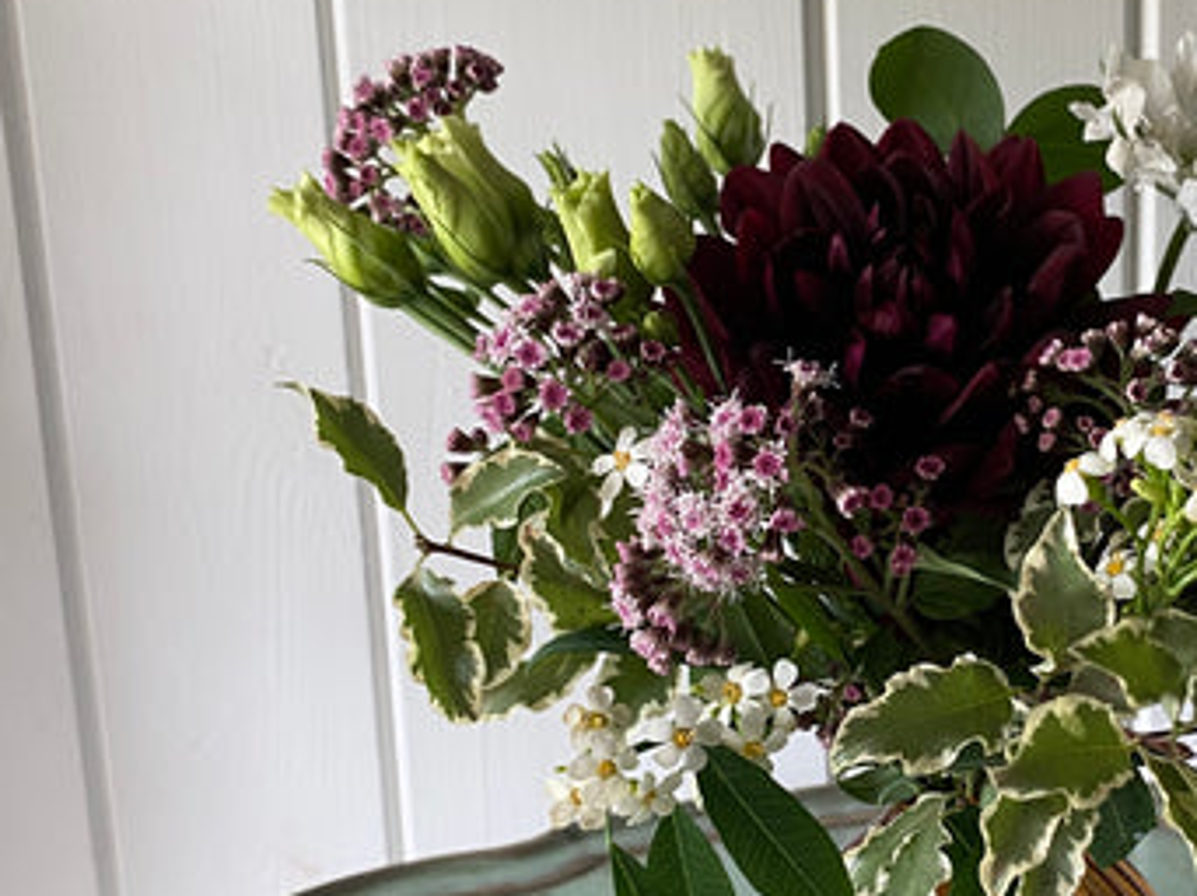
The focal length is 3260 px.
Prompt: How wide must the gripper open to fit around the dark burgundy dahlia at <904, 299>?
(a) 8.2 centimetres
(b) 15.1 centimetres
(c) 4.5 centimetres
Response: a

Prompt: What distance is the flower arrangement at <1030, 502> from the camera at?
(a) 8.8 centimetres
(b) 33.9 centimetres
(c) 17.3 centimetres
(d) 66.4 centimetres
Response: d

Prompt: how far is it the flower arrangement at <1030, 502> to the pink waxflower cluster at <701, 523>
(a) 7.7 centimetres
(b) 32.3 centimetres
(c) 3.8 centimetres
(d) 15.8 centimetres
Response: a

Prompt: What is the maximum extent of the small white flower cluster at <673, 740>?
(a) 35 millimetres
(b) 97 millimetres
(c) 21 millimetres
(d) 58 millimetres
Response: d

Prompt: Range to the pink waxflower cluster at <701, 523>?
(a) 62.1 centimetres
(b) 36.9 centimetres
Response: a

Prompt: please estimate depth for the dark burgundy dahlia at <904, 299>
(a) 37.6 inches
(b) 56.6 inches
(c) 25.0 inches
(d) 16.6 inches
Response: c

